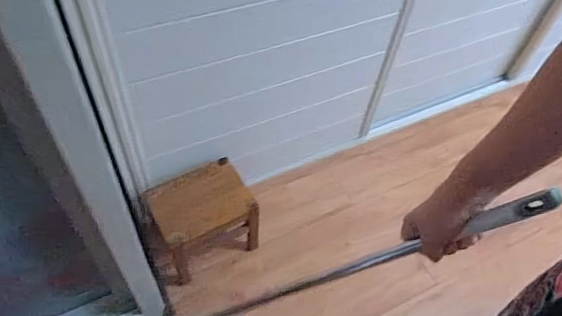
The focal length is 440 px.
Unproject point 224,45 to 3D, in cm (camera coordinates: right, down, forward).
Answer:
(-12.6, -25.3, 98.6)

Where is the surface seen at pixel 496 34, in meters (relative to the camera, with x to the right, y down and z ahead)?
(0.776, -0.446, 1.600)

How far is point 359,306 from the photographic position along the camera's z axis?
1.243m

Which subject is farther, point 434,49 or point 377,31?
point 434,49

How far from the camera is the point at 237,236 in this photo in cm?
126.7

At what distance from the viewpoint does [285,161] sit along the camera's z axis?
4.831 feet

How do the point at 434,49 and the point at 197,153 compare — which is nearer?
the point at 197,153

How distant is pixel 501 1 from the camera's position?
4.788ft

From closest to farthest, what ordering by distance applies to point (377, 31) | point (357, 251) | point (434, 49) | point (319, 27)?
point (319, 27), point (377, 31), point (357, 251), point (434, 49)

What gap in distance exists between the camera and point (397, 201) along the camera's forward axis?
144.8 centimetres

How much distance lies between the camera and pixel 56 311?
1012mm

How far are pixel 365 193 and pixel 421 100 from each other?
46.4 cm

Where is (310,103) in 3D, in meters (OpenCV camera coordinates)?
(0.089, -0.160, 1.307)

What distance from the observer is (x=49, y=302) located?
3.242 feet

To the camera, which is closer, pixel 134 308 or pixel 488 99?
pixel 134 308

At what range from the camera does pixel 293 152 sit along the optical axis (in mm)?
1459

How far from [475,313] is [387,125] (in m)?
0.703

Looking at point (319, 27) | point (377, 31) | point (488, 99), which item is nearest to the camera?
point (319, 27)

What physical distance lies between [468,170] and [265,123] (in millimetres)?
845

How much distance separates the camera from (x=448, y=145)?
162.1cm

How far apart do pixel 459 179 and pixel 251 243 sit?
90.6cm

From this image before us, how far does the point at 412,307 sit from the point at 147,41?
39.14 inches

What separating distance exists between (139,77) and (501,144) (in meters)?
0.753
